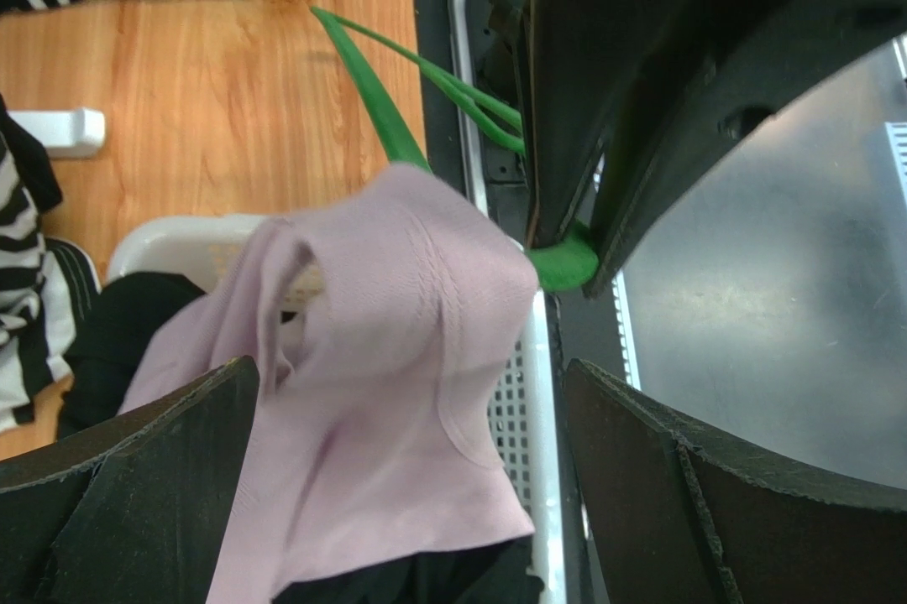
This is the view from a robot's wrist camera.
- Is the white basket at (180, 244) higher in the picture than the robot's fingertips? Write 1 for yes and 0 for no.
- 1
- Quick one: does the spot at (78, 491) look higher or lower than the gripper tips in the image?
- Lower
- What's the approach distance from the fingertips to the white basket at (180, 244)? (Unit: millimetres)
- 157 mm
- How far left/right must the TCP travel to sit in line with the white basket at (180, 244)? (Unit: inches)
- Left by 5.6 in
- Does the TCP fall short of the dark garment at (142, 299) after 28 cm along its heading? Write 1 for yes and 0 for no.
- 0
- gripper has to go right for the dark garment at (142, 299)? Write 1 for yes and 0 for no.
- 0
